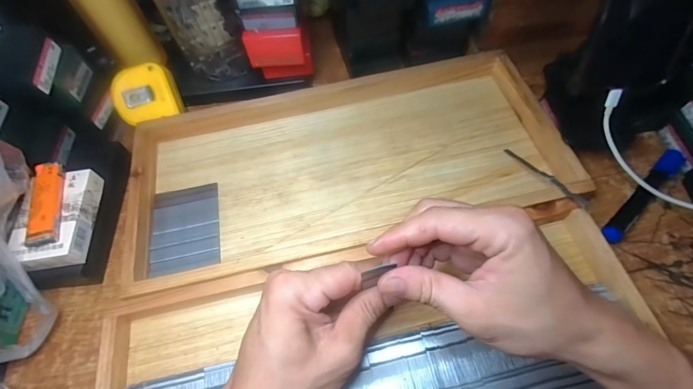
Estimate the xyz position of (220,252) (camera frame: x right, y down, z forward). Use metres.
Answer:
(-0.123, 0.057, 0.345)

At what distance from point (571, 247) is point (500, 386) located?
14.5cm

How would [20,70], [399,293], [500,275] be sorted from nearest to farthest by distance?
[500,275] → [399,293] → [20,70]

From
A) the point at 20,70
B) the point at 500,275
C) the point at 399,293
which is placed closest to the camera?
the point at 500,275

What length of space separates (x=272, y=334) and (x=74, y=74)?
35.4 centimetres

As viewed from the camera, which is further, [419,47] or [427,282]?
[419,47]

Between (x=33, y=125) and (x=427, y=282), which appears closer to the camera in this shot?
(x=427, y=282)

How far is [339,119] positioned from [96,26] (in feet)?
0.932

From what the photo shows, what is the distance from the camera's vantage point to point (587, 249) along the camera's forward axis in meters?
0.312

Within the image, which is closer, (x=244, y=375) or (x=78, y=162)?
(x=244, y=375)

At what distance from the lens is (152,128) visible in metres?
0.401

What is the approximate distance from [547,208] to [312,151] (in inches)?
9.50

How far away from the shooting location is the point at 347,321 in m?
0.234

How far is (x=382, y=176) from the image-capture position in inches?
14.80

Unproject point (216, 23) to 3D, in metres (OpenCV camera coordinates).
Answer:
(-0.139, -0.183, 0.378)

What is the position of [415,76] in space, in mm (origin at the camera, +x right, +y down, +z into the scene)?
(86, -147, 439)

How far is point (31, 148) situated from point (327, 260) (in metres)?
0.310

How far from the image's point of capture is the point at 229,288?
1.011 ft

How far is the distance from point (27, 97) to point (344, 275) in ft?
1.220

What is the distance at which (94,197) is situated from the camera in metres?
0.341

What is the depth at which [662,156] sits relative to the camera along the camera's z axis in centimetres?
36.0

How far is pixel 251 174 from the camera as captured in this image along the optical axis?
1.276 feet

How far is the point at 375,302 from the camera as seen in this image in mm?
247
